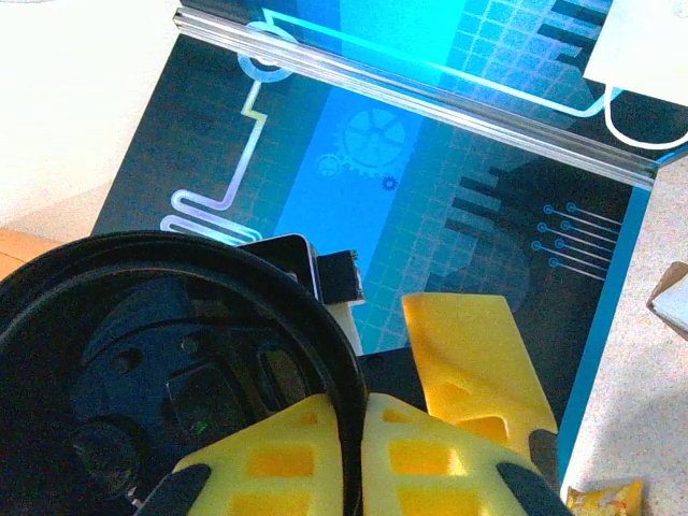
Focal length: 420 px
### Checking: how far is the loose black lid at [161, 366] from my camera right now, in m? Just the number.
0.099

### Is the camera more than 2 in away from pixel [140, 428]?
Yes.

